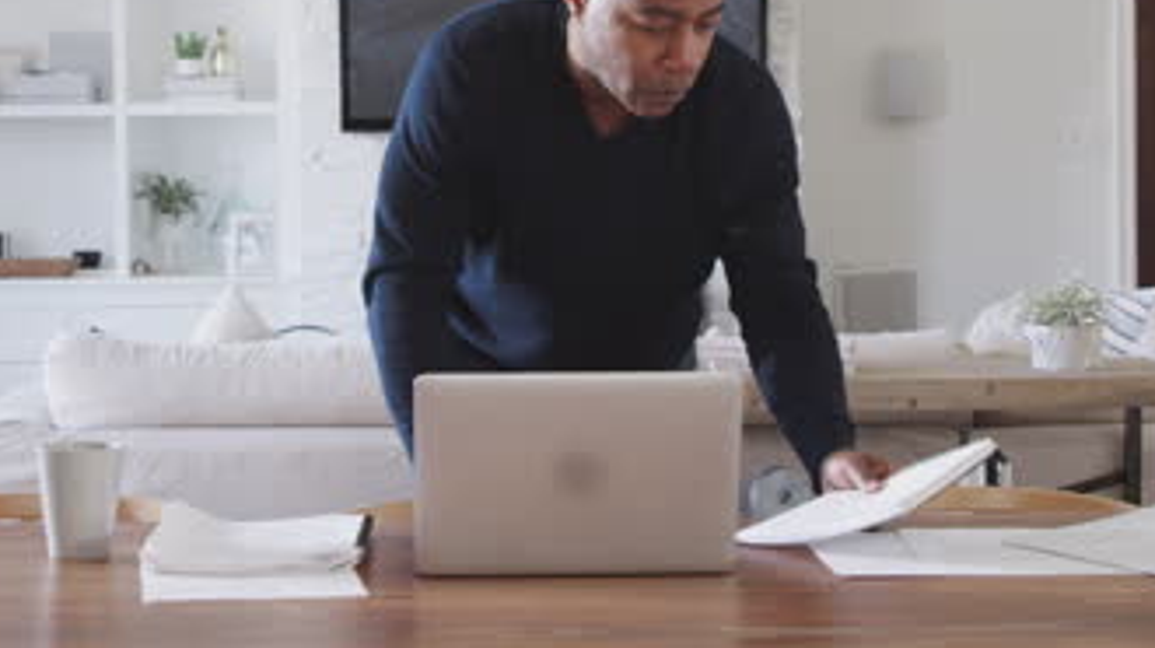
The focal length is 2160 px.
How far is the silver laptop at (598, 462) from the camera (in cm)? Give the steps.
Edges: (412, 470), (741, 470)
Actual size: about 28.2 cm
Apparent size = 741 - 412 = 329 px
Depth = focal length * actual size / apparent size = 2160 * 28.2 / 329 = 185.1 cm
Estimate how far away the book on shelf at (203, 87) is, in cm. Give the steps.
Edges: (164, 87), (241, 87)
Actual size: about 24.4 cm
Apparent size = 241 - 164 = 77 px
Depth = focal length * actual size / apparent size = 2160 * 24.4 / 77 = 684.5 cm
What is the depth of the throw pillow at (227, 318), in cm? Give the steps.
Edges: (192, 332), (274, 332)
Actual size: about 16.9 cm
Apparent size = 274 - 192 = 82 px
Depth = focal length * actual size / apparent size = 2160 * 16.9 / 82 = 445.2 cm
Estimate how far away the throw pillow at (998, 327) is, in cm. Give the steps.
Edges: (962, 339), (1025, 338)
Actual size: about 13.2 cm
Apparent size = sqrt((1025 - 962)^2 + (339 - 338)^2) = 63 px
Depth = focal length * actual size / apparent size = 2160 * 13.2 / 63 = 452.6 cm
